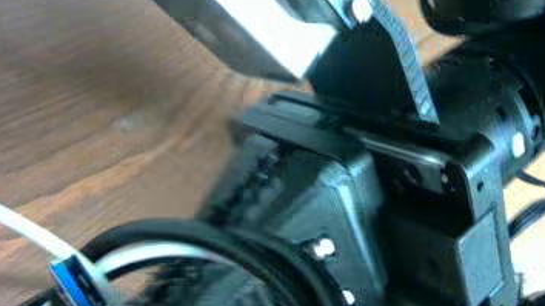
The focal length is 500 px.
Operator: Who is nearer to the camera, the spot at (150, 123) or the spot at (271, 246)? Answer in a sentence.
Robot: The spot at (271, 246) is closer to the camera.
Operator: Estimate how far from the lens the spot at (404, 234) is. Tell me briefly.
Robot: Somewhere near 0.148 meters.
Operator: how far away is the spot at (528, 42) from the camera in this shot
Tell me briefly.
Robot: Estimated at 0.178 meters.
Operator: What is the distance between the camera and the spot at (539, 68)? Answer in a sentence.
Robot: It's about 0.174 meters away.
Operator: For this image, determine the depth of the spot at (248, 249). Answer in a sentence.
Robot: Its depth is about 0.101 meters.
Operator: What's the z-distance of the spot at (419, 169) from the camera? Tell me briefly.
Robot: Estimated at 0.141 meters.
